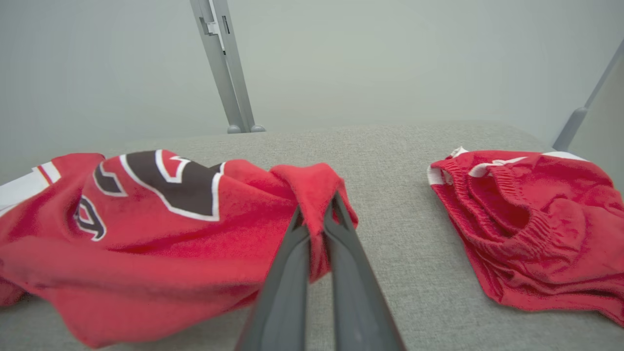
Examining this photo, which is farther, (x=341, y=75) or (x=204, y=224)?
(x=341, y=75)

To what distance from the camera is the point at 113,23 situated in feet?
1.707

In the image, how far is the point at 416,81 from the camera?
0.602 m

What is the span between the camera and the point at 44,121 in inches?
26.01

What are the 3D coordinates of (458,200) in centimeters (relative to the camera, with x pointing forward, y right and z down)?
(21.0, 13.1, 2.2)

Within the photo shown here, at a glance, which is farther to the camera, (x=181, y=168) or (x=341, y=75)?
(x=341, y=75)

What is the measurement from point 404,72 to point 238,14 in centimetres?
40.5

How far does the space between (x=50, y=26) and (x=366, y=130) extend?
2.491 ft

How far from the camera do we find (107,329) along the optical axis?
0.121 metres

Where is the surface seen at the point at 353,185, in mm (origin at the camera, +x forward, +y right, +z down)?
(252, 45, 10)

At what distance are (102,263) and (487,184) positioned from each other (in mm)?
274

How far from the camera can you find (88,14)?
1.661ft

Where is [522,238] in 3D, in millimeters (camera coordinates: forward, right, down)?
(140, 128, 38)

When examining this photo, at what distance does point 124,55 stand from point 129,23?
3.12 inches

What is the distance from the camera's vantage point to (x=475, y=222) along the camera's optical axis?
184 millimetres

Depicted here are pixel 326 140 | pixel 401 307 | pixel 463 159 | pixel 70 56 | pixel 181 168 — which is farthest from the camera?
pixel 70 56

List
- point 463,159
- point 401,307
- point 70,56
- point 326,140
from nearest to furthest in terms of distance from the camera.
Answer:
point 401,307
point 463,159
point 326,140
point 70,56

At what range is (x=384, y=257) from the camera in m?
0.185

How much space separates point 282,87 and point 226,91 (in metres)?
0.148

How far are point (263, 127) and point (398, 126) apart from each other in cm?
41.2

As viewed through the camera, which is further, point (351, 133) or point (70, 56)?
point (70, 56)

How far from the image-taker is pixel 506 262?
0.154m

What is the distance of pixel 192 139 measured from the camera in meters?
0.372
